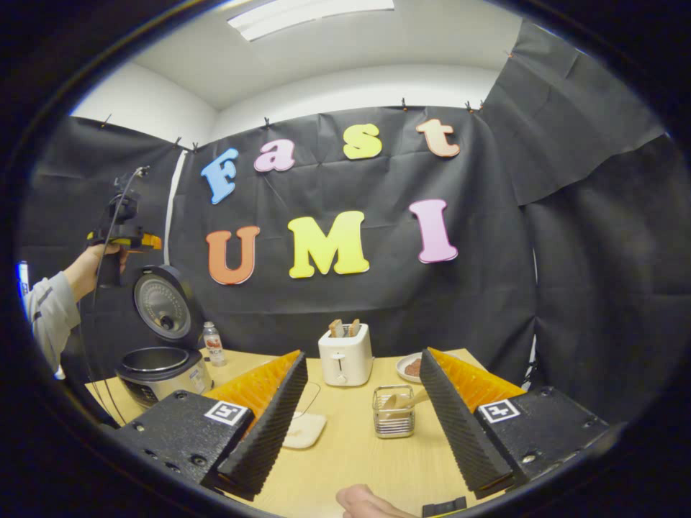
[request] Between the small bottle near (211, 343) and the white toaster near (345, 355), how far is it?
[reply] Around 51.5 centimeters, point to point.
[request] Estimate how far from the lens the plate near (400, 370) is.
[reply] I'd estimate 59.6 centimeters.
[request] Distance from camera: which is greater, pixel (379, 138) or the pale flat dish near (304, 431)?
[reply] Pixel (379, 138) is the more distant one.
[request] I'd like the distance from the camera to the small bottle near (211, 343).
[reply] The small bottle near (211, 343) sits about 69.1 centimeters away.
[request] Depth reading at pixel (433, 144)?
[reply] Depth: 95.6 centimeters.
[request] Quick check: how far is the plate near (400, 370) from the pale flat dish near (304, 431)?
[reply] They're about 36.1 centimeters apart.
